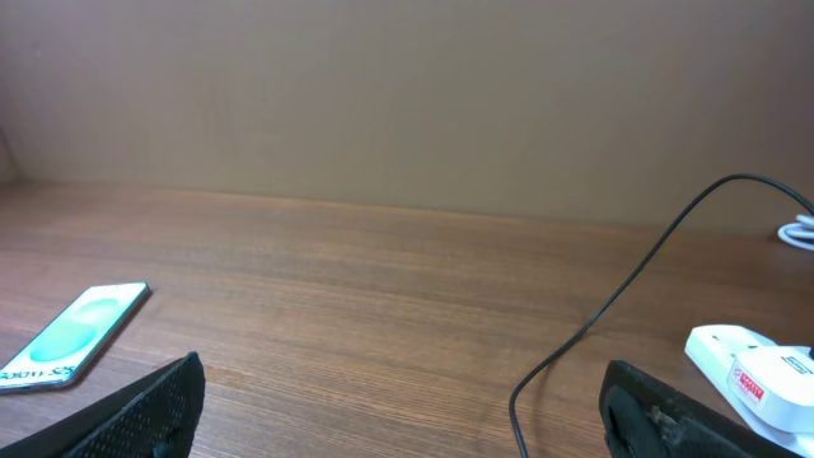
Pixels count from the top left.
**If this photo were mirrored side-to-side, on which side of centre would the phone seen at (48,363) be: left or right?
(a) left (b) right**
b

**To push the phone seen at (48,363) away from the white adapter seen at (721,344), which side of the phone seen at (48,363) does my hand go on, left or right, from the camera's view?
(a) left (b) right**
b

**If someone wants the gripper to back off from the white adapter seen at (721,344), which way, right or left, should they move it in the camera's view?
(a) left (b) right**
a

